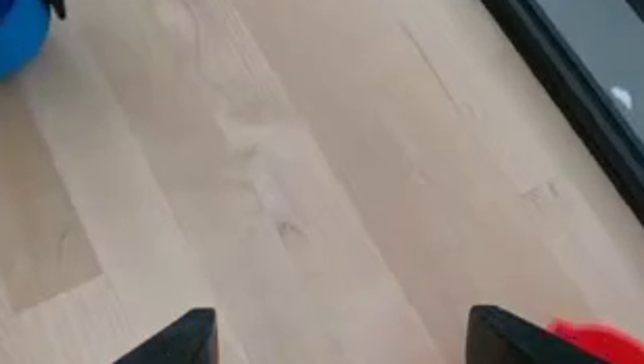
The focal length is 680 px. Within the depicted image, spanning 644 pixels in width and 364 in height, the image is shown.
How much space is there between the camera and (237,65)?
1.345 ft

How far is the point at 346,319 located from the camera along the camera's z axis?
355 millimetres

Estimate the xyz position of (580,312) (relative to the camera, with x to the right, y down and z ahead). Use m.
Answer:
(0.144, 0.074, 0.385)

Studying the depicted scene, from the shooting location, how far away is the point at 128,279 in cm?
34.0

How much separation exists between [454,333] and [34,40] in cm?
27.6

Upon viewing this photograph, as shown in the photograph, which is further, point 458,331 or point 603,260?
point 603,260

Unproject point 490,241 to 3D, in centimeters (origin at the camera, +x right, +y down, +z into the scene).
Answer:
(9.5, 3.5, 39.3)

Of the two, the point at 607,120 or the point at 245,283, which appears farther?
the point at 607,120

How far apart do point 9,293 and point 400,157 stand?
228 mm

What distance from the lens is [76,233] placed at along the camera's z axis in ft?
1.13

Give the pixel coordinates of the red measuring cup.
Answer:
(624, 352)

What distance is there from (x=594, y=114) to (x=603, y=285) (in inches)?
4.19

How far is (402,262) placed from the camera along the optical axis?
0.38 meters

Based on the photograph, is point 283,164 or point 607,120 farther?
point 607,120

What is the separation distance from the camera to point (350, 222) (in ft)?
1.25

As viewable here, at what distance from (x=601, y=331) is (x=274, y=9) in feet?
0.87

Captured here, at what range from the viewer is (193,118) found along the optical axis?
389 mm

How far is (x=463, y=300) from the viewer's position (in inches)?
14.71
